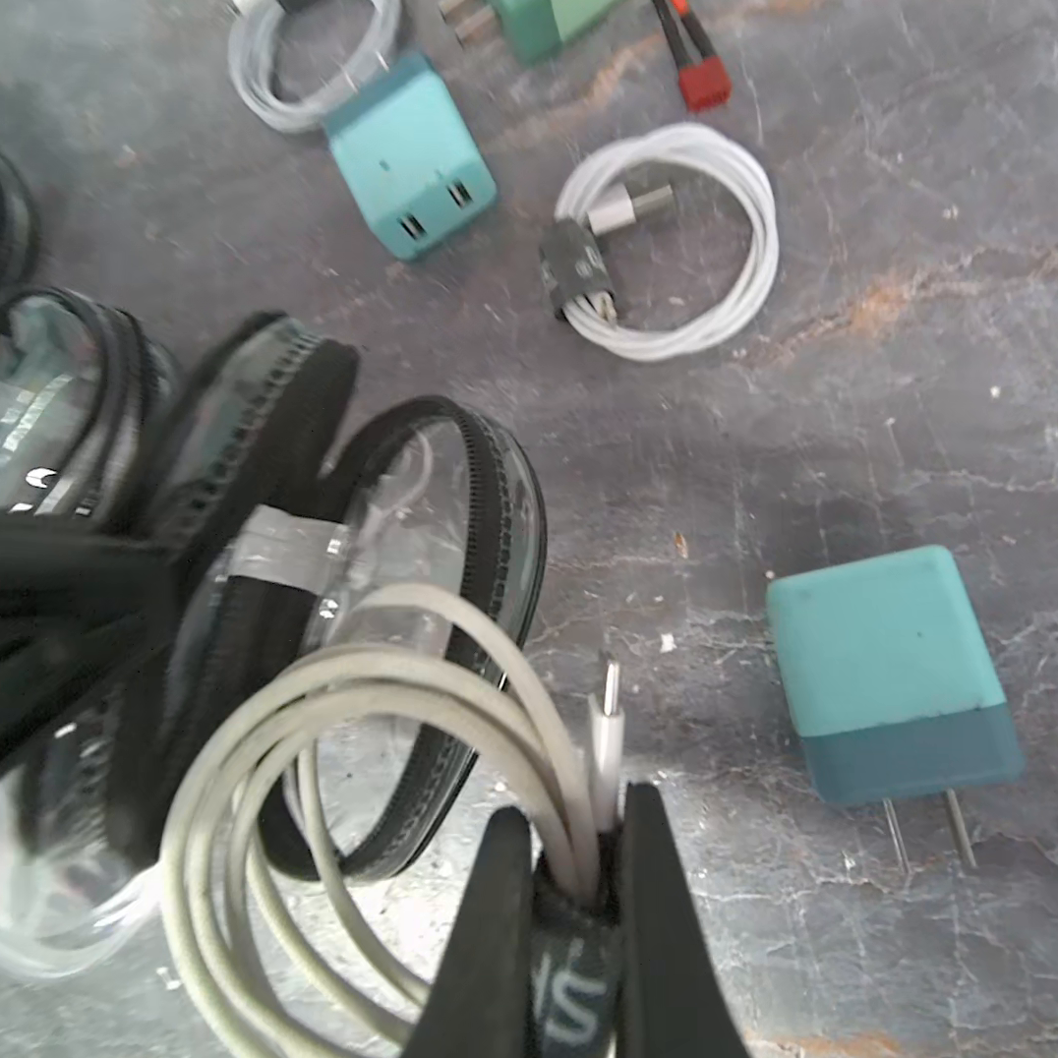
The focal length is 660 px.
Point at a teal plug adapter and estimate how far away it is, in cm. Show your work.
Position in the image: (891, 673)
Opposite edges: (800, 742), (1000, 684)
Size in pixels = sqrt((1000 - 800)^2 + (742 - 684)^2) = 208 px
True size ≈ 4.2 cm
Distance = focal length * true size / size in pixels = 660 * 4.2 / 208 = 13.3 cm
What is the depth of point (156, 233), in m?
0.260
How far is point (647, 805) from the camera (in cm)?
8.4
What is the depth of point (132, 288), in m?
0.257
